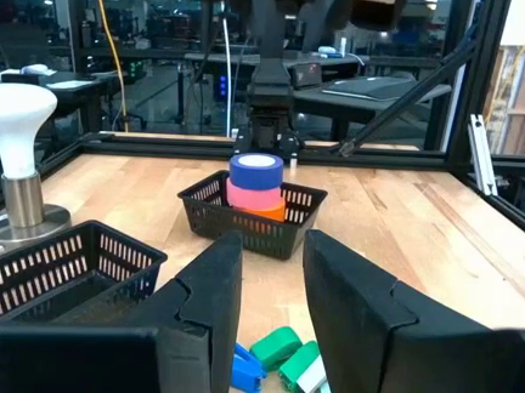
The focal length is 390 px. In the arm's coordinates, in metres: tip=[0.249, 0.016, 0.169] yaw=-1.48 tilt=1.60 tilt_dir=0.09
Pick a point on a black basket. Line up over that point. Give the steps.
Black basket: pixel (260, 218)
Spot straight below the gripper: below the picture
Error right in the picture ≈ 0.023 m
Error up in the picture ≈ 0.295 m
Picture right, in the arm's axes = (cos(yaw), sin(yaw)) = (cos(-1.48), sin(-1.48)) = (0.091, -0.996)
Picture up, in the arm's axes = (-sin(yaw), cos(yaw)) = (0.996, 0.091)
Move = error right · picture right + error up · picture up = 0.023 · (0.091, -0.996) + 0.295 · (0.996, 0.091) = (0.296, 0.004) m
Target = tip + move = (0.249, 0.016) + (0.296, 0.004) = (0.545, 0.020) m
Length of the move = √(0.296² + 0.004²) = 0.296 m
Lined up to begin with (within 0.02 m)? 0.296 ≥ 0.02, so no
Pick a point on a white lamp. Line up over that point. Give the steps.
White lamp: pixel (9, 138)
Spot straight below the gripper: below the picture
Error right in the picture ≈ -0.251 m
Error up in the picture ≈ 0.313 m
Picture right, in the arm's axes = (cos(yaw), sin(yaw)) = (cos(-1.48), sin(-1.48)) = (0.091, -0.996)
Picture up, in the arm's axes = (-sin(yaw), cos(yaw)) = (0.996, 0.091)
Move = error right · picture right + error up · picture up = -0.251 · (0.091, -0.996) + 0.313 · (0.996, 0.091) = (0.289, 0.278) m
Target = tip + move = (0.249, 0.016) + (0.289, 0.278) = (0.538, 0.294) m
Length of the move = √(0.289² + 0.278²) = 0.401 m
Lined up to begin with (within 0.02 m)? 0.401 ≥ 0.02, so no
